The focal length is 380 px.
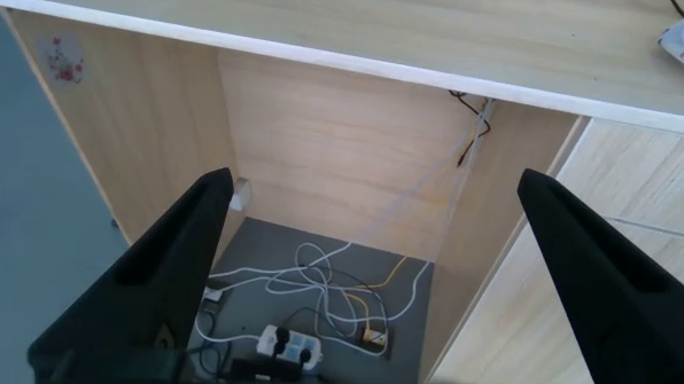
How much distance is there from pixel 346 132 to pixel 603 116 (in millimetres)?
742

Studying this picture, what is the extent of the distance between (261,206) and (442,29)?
1030 mm

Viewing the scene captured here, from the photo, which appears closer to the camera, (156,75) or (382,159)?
(156,75)

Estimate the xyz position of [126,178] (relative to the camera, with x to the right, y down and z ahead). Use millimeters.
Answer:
(-459, -29, 829)

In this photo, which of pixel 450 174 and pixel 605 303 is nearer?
pixel 605 303

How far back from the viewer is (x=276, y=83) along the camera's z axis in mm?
1027

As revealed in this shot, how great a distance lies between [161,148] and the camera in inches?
35.56

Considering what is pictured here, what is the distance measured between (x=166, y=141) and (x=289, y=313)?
0.639 meters

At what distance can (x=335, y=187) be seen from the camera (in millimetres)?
1235

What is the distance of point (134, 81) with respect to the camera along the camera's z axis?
2.545ft

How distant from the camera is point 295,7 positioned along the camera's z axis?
1.709 feet

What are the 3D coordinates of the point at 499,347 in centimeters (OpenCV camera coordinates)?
(31.6, 31.1, 74.5)

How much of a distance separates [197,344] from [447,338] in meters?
0.754

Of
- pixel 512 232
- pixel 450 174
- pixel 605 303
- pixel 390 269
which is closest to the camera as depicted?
pixel 605 303

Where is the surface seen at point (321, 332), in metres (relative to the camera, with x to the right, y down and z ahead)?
(-0.058, 0.436, 1.174)

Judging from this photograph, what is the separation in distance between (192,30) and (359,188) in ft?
2.655

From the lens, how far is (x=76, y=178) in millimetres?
1419

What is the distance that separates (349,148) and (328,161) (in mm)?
87

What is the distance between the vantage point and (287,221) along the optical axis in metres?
1.416

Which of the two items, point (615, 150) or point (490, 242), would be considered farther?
point (490, 242)

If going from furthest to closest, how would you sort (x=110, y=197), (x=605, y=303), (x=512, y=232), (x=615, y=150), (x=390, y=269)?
(x=390, y=269)
(x=110, y=197)
(x=512, y=232)
(x=615, y=150)
(x=605, y=303)

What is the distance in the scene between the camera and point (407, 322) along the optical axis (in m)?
1.194

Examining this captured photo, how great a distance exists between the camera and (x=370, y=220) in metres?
1.294
